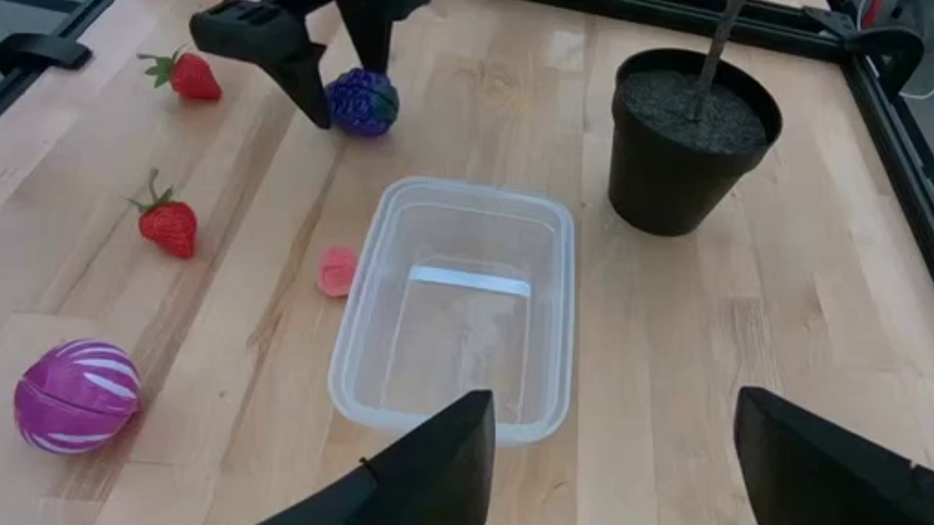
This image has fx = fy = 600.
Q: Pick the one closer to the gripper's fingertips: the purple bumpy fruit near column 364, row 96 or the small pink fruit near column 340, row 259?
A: small pink fruit
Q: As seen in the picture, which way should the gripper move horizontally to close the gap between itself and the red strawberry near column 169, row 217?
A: left
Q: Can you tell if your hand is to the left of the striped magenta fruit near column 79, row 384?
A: No
